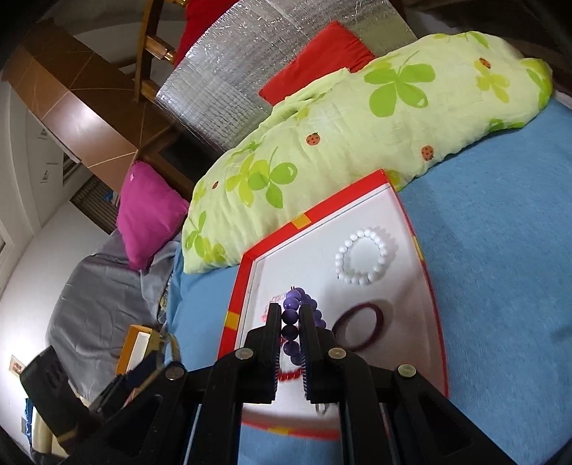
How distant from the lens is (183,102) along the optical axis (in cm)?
80.0

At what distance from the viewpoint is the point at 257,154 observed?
359 millimetres

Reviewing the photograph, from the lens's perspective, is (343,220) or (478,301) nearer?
(478,301)

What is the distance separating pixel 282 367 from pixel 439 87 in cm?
36.5

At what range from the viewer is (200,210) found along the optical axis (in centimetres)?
46.2

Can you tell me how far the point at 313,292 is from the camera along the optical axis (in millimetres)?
254

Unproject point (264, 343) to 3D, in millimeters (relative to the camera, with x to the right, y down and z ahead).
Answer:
(-9, 44, 83)

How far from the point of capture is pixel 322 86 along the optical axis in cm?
49.9

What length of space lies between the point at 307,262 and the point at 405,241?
0.13 meters

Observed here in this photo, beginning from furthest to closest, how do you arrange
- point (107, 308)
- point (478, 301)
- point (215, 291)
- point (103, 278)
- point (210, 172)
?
point (103, 278)
point (107, 308)
point (210, 172)
point (215, 291)
point (478, 301)

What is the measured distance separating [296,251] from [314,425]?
0.23m

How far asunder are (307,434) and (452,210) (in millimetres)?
247

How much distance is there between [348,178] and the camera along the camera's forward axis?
0.909ft

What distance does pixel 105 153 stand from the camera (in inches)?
30.90

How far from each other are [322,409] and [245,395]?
0.14 m

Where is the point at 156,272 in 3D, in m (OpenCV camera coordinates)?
(-0.459, 0.134, 0.700)

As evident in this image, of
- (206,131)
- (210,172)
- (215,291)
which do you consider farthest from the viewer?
(206,131)

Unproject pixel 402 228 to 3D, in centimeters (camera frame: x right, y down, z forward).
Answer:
(12.0, -0.6, 21.3)

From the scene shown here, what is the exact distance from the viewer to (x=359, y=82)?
0.24m

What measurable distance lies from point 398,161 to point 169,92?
97.4 cm

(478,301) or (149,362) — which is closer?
(478,301)

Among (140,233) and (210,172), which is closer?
(210,172)

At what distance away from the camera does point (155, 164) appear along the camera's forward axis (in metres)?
0.81
